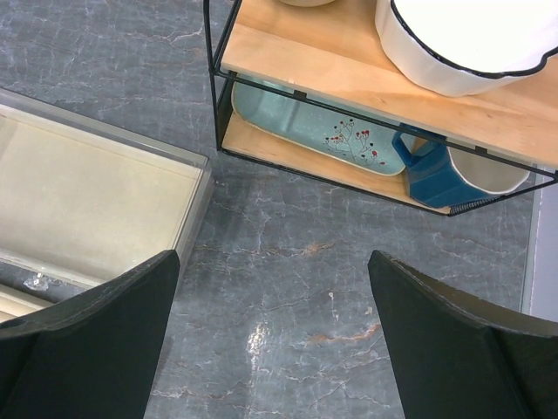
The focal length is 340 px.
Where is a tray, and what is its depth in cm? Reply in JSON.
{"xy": [98, 196], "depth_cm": 33.7}
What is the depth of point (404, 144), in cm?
36.4
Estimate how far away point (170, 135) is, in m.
0.406
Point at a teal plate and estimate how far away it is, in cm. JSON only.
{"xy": [355, 141], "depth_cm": 40.5}
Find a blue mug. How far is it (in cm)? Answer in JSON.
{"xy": [448, 176], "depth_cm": 30.9}
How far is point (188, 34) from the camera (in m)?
0.435
